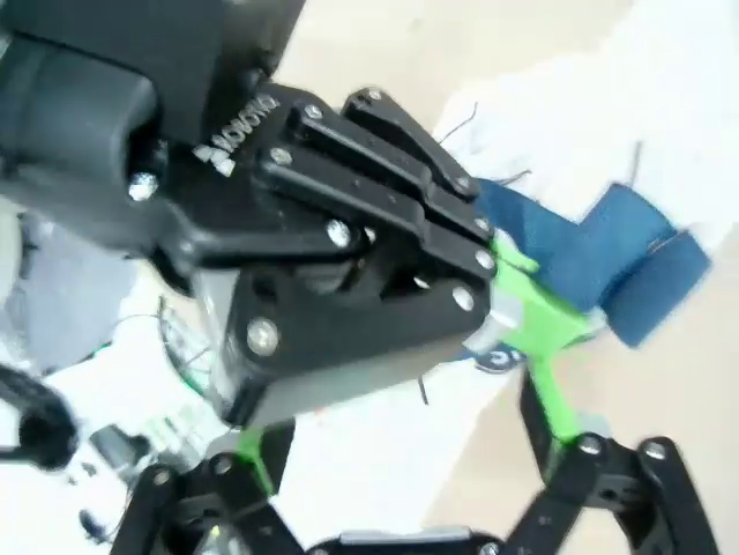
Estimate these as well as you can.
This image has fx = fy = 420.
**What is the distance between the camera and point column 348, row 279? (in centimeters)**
10.1 centimeters.

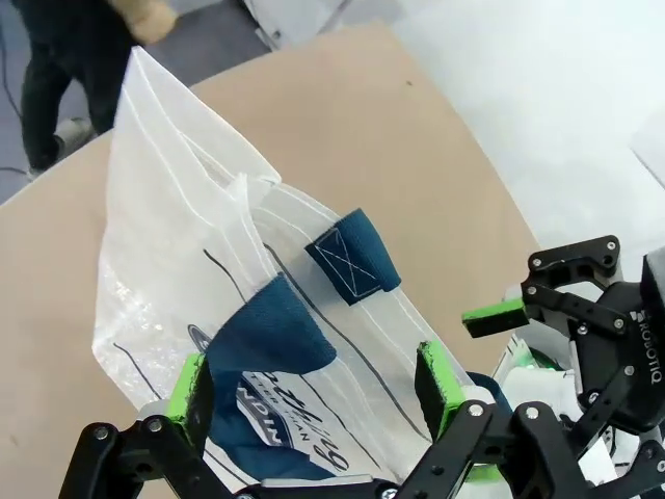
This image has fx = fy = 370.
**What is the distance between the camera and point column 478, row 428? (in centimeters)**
9.2 centimeters.

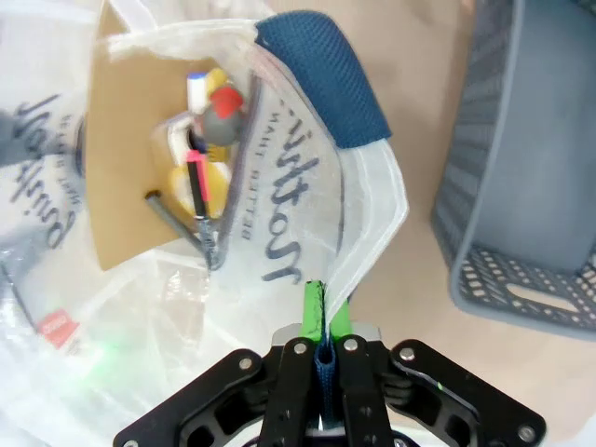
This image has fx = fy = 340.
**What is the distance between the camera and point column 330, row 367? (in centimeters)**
10.2 centimeters.

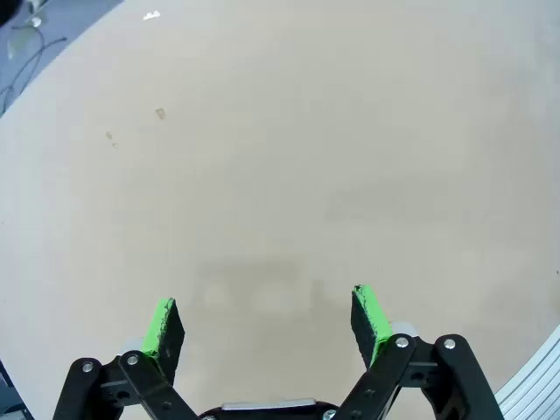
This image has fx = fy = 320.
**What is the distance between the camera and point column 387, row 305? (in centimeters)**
25.7 centimeters.

